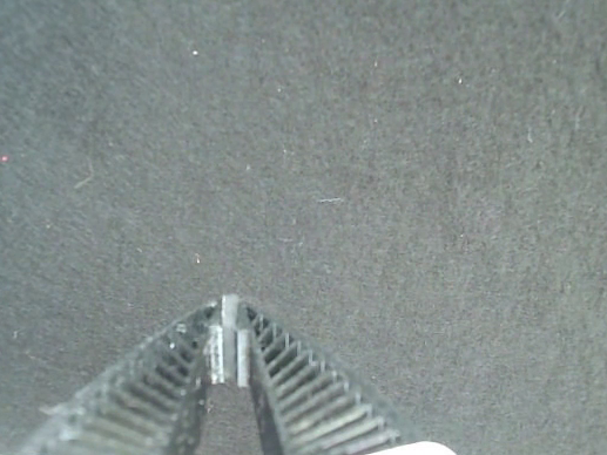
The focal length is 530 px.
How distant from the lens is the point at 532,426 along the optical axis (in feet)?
0.747

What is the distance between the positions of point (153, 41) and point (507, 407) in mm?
198

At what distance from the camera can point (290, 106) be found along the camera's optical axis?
0.188 meters

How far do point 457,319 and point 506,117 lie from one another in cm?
7.8

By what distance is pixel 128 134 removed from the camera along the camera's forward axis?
0.614ft

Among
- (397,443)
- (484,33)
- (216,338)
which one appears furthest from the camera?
(484,33)

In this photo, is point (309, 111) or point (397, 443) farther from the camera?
point (309, 111)

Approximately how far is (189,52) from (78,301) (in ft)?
0.341

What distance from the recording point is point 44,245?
0.199 metres

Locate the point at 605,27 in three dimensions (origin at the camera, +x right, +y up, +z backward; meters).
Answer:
(0.102, 0.068, -0.186)

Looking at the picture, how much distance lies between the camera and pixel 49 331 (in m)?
0.208

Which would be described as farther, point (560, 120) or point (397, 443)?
point (560, 120)

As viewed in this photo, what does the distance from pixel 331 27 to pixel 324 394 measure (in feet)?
0.426

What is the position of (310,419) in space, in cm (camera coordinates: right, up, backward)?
(0.1, -3.2, -9.0)

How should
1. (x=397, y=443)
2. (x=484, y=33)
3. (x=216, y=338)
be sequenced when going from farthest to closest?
(x=484, y=33)
(x=216, y=338)
(x=397, y=443)

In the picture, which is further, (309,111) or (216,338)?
(309,111)

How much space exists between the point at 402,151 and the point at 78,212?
0.121 m

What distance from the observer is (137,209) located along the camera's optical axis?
0.195 metres

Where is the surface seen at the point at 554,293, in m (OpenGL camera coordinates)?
(0.097, -0.026, -0.212)

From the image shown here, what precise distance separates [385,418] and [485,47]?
0.142 metres

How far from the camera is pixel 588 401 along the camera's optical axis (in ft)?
0.739

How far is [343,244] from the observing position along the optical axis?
20.2 centimetres

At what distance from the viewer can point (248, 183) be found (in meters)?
0.194
